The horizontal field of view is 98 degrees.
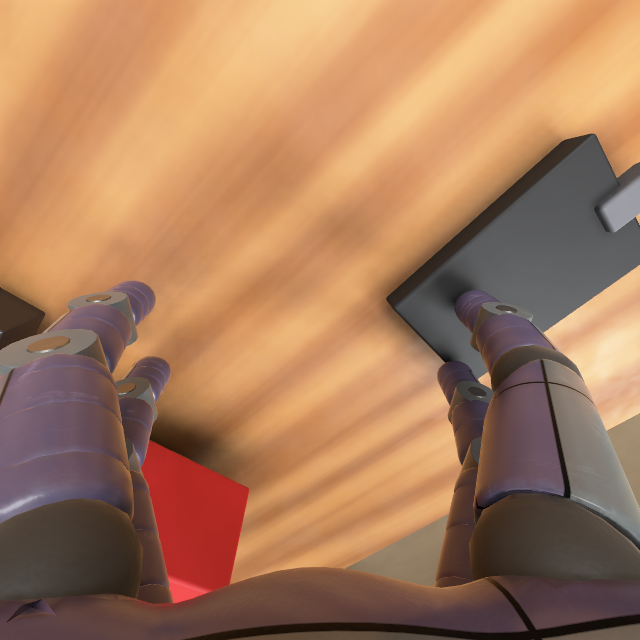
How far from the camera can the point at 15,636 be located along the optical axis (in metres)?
0.024

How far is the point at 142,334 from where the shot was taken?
0.177m

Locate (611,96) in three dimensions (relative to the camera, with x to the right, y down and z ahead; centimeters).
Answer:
(14.2, -10.9, 13.4)

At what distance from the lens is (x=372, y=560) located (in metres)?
1.908

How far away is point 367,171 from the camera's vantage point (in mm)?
144

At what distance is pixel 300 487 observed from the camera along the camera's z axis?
241mm

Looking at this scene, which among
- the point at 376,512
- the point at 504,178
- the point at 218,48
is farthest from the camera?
the point at 376,512

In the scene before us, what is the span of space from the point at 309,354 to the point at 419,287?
0.272 ft

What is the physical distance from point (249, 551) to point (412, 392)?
240 millimetres

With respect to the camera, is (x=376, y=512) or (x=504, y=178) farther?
(x=376, y=512)

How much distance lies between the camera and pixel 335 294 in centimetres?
17.0

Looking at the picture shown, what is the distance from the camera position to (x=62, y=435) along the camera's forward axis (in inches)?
1.86

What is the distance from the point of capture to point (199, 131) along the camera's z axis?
134 mm

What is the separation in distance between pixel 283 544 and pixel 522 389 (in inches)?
12.06

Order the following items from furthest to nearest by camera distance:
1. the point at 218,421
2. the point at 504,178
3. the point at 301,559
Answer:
the point at 301,559
the point at 218,421
the point at 504,178

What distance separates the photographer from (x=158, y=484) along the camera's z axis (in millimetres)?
158

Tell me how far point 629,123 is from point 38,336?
266mm

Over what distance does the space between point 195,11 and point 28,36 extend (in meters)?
0.074

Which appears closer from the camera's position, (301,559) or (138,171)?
(138,171)

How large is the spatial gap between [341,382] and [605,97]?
207 mm

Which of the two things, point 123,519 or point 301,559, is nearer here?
point 123,519

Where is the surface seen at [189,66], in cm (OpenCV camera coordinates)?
(-5.9, -11.5, 12.4)

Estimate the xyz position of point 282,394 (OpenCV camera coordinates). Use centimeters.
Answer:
(-2.7, 5.4, 20.0)
